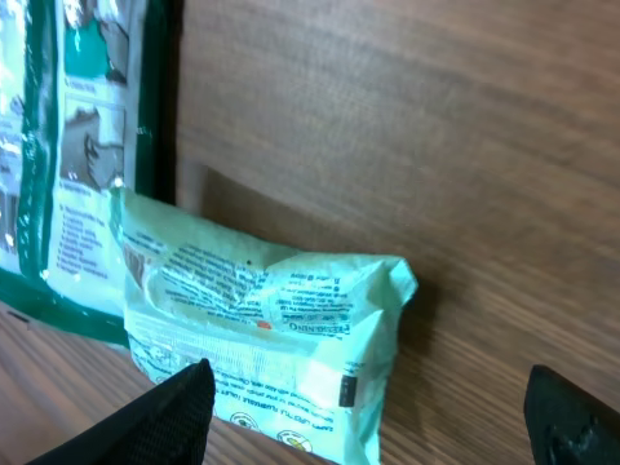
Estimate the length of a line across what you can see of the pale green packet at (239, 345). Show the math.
True size ~ 6.2 cm
Edges: (222, 417), (266, 243)
Size in the image = sqrt((266 - 222)**2 + (417 - 243)**2) = 179 px
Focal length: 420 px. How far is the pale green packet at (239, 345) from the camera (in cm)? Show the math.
Distance from the camera = focal length * true size / size in the image = 420 * 6.2 / 179 = 14.5 cm
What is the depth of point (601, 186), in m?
0.120
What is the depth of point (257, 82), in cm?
15.9
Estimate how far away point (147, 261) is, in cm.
14.3
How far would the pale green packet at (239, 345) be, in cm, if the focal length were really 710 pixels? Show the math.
Distance from the camera = focal length * true size / size in the image = 710 * 6.2 / 179 = 24.6 cm
